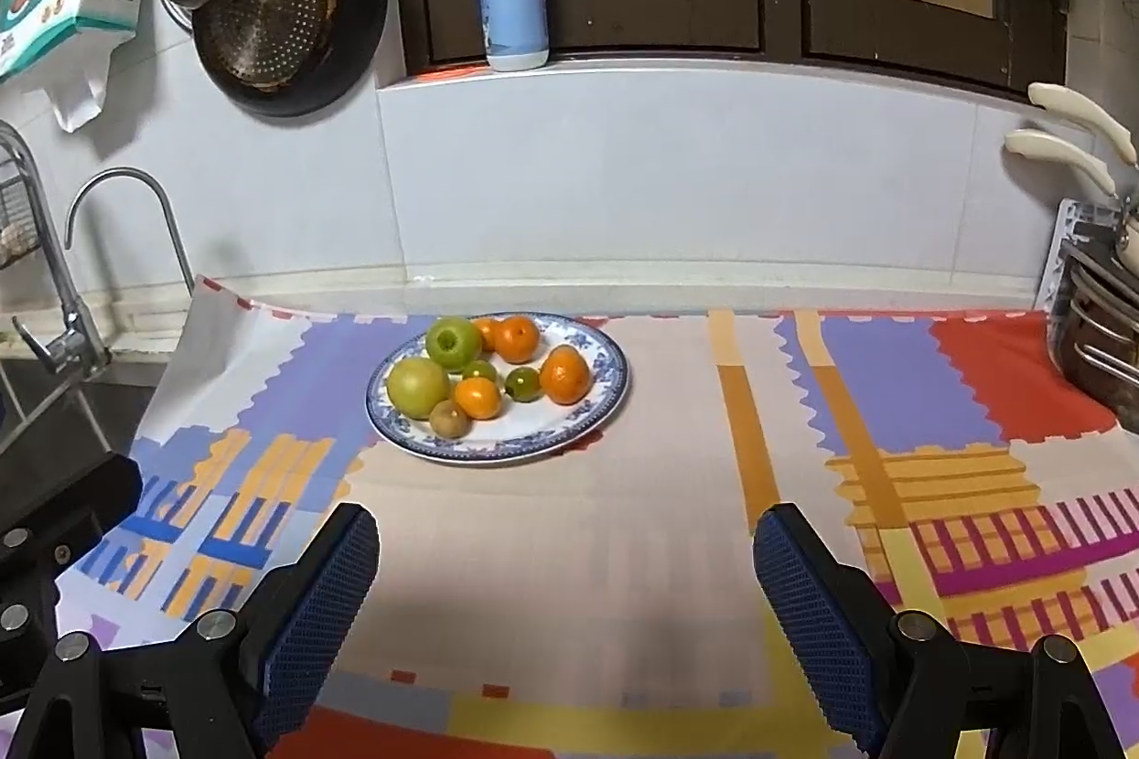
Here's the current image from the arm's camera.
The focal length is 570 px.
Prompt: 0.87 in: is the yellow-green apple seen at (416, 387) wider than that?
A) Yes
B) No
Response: A

